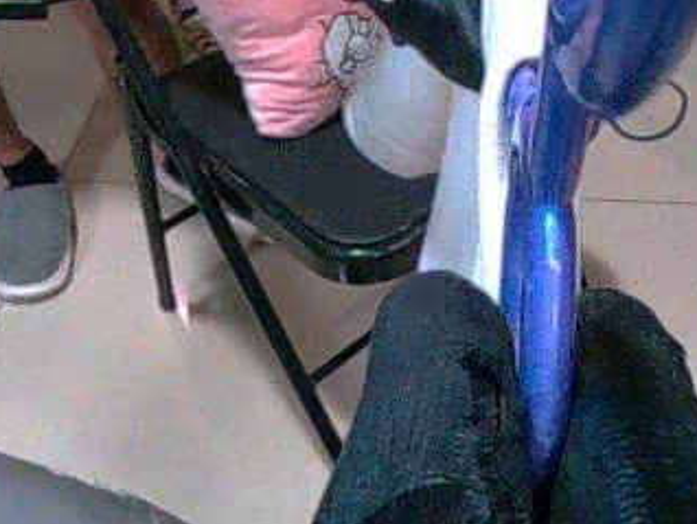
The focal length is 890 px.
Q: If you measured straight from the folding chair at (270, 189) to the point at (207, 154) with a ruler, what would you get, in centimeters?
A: Straight line: 8.2 cm.
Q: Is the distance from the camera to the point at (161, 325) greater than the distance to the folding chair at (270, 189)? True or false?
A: True
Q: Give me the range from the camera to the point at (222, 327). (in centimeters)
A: 115.9 cm or so.
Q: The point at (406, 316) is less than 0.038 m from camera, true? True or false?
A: False
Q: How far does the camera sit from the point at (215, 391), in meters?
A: It's 1.097 m away.
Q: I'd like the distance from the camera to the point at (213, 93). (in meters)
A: 0.931 m or so.
